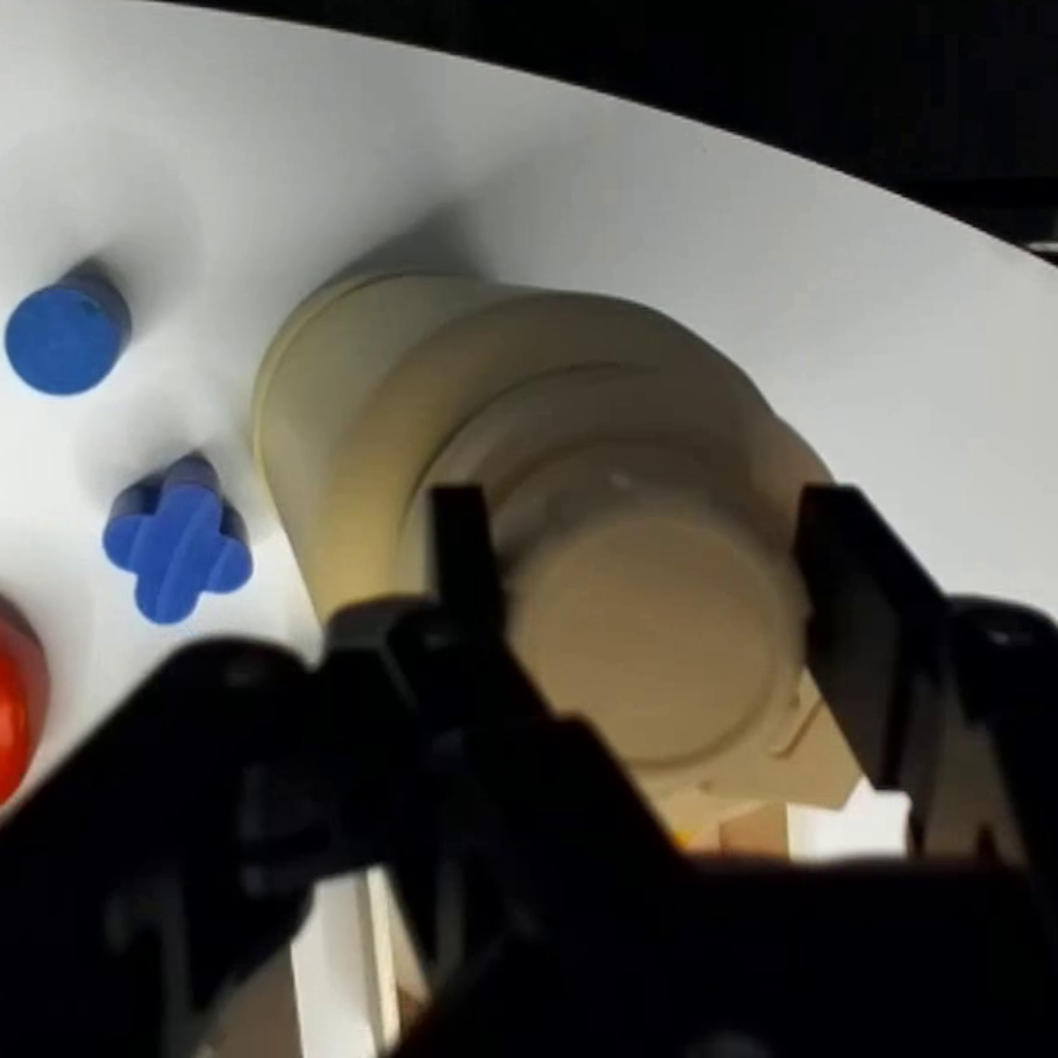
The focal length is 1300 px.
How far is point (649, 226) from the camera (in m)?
0.42
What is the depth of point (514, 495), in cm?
16.7
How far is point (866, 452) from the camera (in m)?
0.45
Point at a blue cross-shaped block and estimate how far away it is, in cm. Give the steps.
Location: (171, 530)
Edge pixels: (127, 570), (231, 512)
Size in the image = √((231 - 127)² + (570 - 512)²) = 119 px
Physical size ≈ 3.4 cm
Distance = focal length · physical size / size in the image = 1300 · 3.4 / 119 = 37.1 cm
